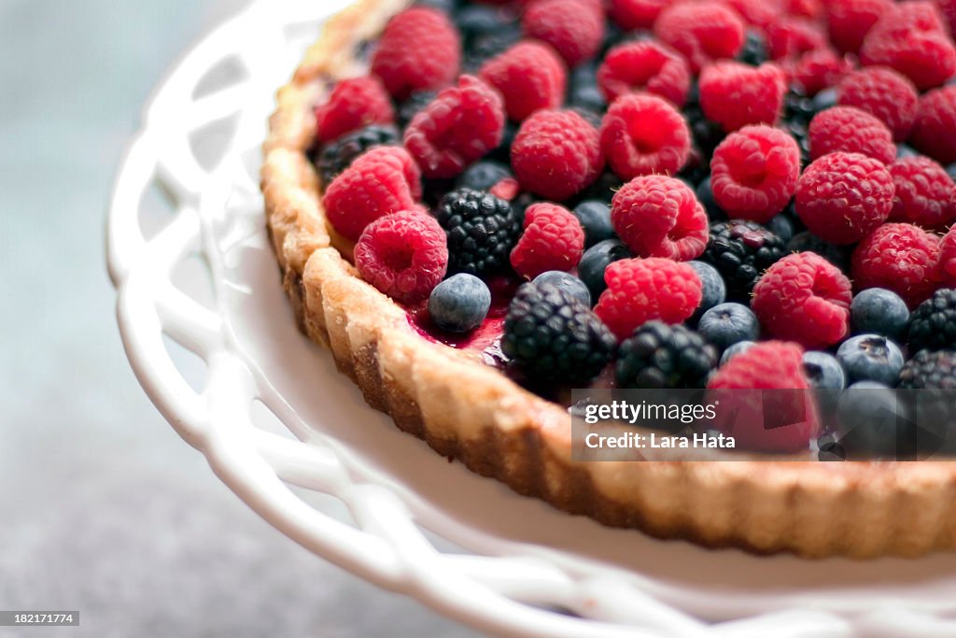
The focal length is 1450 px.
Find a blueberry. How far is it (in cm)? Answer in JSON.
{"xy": [873, 421], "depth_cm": 27.8}
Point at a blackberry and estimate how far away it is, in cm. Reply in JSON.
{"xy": [555, 335], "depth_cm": 28.1}
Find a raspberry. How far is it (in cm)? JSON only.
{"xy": [647, 293], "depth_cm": 28.7}
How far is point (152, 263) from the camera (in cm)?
32.0
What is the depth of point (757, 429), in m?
0.279
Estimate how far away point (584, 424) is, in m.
0.285
